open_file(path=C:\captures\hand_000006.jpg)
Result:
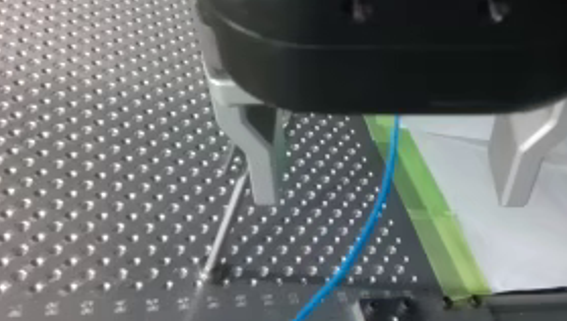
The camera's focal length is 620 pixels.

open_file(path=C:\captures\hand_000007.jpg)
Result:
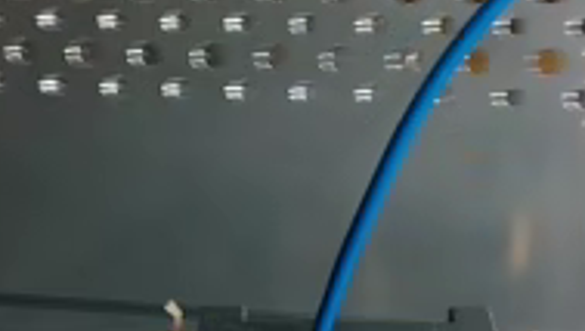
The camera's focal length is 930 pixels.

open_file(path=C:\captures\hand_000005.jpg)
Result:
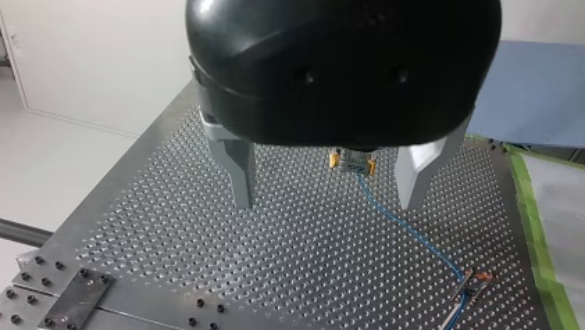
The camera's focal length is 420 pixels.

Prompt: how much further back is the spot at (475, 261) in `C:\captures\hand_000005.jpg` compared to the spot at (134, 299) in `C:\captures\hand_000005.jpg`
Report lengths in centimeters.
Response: ~15.9cm

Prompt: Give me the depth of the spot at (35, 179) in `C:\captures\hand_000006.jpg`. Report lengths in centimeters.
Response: ~46.3cm

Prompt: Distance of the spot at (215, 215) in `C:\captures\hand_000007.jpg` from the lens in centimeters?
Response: ~29.0cm

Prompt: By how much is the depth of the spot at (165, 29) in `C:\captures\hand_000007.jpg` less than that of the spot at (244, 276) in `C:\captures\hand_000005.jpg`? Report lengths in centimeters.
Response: 35.3cm

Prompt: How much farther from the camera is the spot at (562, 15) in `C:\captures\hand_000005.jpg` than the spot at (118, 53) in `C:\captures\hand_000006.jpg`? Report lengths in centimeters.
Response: 69.9cm

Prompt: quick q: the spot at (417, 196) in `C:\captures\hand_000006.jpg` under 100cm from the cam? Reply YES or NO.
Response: YES

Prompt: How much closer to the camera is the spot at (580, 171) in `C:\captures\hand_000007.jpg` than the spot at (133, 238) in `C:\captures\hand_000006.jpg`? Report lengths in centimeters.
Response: 18.8cm

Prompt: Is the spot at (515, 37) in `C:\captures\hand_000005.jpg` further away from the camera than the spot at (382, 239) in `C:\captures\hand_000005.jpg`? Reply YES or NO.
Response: YES

